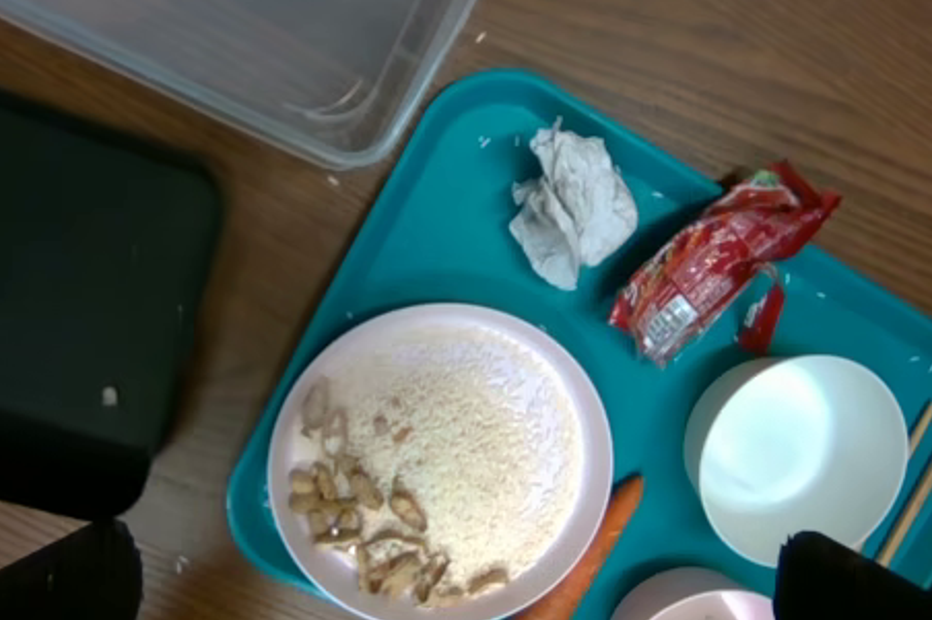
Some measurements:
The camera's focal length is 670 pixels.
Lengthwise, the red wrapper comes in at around 11.6 centimetres.
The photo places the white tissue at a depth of 32.9 centimetres.
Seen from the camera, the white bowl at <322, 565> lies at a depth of 36.5 centimetres.
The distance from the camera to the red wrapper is 35.3 centimetres.
